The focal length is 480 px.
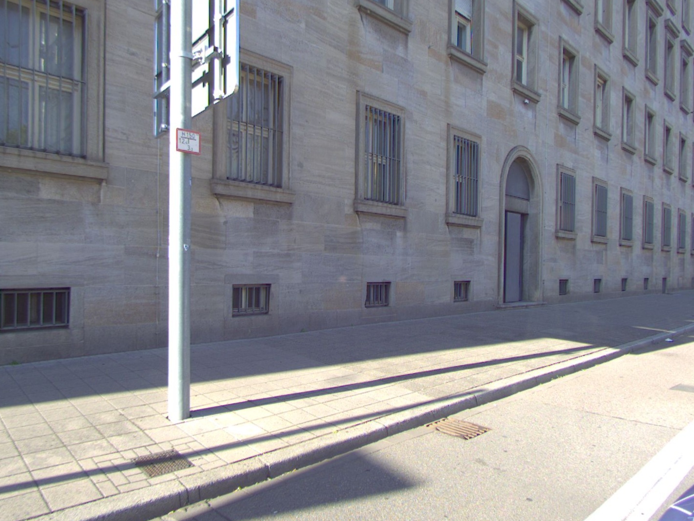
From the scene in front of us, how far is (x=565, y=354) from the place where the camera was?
8235 mm

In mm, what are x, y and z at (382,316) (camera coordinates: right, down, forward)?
(749, 1177, 10622)

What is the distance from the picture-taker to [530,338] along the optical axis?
949cm

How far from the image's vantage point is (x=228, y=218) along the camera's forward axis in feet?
25.7

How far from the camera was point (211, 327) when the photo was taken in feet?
24.8

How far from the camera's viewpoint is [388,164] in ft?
36.7

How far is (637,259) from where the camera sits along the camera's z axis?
23.4 metres

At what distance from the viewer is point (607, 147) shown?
67.1 ft

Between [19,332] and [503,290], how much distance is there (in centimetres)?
1224

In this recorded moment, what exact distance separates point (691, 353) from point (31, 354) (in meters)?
10.6

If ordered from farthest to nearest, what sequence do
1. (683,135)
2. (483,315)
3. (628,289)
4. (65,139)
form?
(683,135) > (628,289) > (483,315) > (65,139)

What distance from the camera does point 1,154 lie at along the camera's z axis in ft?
17.7

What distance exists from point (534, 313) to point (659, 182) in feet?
56.2

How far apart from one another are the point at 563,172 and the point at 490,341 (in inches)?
423

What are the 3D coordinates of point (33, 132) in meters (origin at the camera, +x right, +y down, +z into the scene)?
(-4.12, -1.62, 5.99)

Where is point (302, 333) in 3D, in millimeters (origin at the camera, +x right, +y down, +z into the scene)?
(-810, 1259, 8562)

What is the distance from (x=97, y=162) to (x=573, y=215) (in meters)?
16.5

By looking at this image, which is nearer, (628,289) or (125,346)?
(125,346)

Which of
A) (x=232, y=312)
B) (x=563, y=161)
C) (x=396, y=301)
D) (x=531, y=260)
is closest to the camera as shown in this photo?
(x=232, y=312)

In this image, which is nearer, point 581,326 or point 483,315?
point 581,326

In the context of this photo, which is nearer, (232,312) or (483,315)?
(232,312)

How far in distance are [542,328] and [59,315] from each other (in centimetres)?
935

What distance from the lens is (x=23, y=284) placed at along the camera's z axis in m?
5.66
